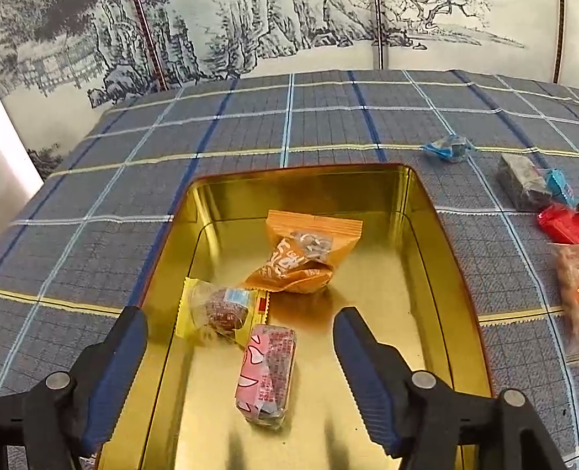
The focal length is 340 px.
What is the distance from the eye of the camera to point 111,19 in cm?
54.7

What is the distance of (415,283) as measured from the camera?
0.23 meters

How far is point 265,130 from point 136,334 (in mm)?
358

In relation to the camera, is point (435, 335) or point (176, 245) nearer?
point (435, 335)

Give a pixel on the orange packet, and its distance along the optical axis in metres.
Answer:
(301,256), 0.208 metres

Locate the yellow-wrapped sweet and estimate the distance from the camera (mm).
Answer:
[223, 311], 198 mm

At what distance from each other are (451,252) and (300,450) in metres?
0.14

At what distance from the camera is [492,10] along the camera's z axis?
0.54 m

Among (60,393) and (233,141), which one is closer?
(60,393)

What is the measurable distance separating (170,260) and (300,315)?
0.305ft

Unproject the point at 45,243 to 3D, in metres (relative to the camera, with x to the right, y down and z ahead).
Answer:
(-0.258, 0.011, 0.295)

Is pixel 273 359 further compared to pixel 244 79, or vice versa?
pixel 244 79

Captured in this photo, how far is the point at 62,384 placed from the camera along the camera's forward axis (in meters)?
0.06

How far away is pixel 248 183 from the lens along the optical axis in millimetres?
260

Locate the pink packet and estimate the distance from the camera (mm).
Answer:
[266,374], 158 mm

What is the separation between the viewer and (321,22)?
1.989ft

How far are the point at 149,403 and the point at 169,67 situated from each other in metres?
0.70

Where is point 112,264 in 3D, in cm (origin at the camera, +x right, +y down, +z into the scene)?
(-15.2, 2.7, 26.5)

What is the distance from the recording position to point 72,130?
729 millimetres

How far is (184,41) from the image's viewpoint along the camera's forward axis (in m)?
0.61
